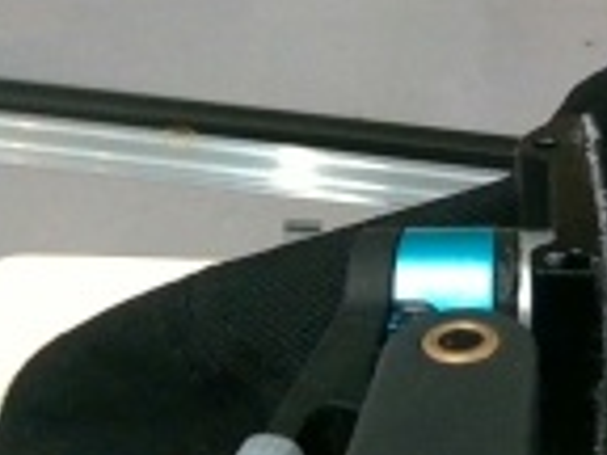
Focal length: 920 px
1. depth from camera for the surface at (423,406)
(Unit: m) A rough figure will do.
Depth: 0.06m.
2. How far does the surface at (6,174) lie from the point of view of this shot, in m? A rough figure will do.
I'd estimate 1.43m.
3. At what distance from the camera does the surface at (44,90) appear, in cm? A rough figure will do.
It's roughly 148cm from the lens.
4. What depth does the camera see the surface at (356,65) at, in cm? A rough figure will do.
I'd say 155cm.
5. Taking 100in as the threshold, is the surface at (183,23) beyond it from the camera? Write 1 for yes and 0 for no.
0
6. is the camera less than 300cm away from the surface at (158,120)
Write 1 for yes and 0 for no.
1
